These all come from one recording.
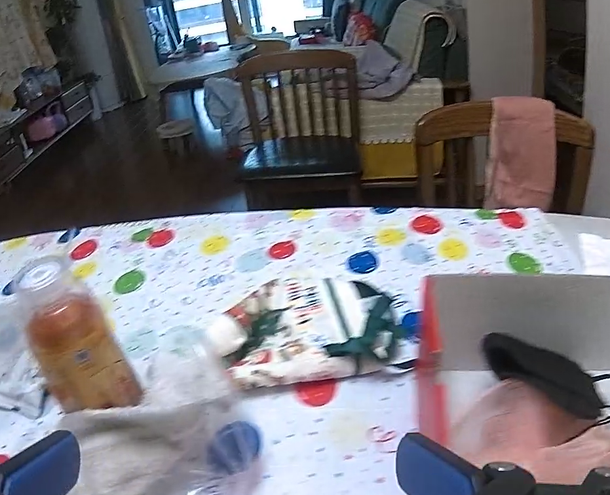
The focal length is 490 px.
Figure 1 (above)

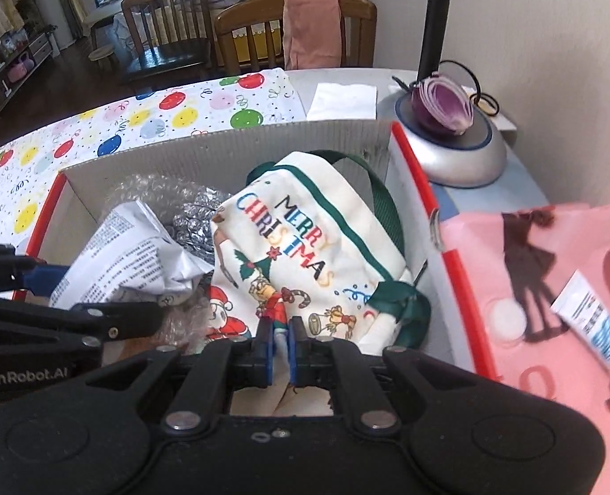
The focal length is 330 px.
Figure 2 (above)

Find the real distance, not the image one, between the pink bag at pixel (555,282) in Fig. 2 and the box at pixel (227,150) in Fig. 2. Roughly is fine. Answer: The direct distance between the pink bag at pixel (555,282) in Fig. 2 and the box at pixel (227,150) in Fig. 2 works out to 31 centimeters.
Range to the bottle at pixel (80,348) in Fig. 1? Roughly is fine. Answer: The bottle at pixel (80,348) in Fig. 1 lies at roughly 30 centimeters from the camera.
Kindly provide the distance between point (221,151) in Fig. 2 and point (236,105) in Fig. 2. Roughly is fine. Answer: The direct distance between point (221,151) in Fig. 2 and point (236,105) in Fig. 2 works out to 23 centimeters.
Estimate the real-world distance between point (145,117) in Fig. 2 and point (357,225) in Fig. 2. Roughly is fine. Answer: Measured point to point, point (145,117) in Fig. 2 and point (357,225) in Fig. 2 are 39 centimeters apart.
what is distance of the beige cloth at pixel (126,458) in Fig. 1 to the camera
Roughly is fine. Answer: The camera is separated from the beige cloth at pixel (126,458) in Fig. 1 by 30 centimeters.
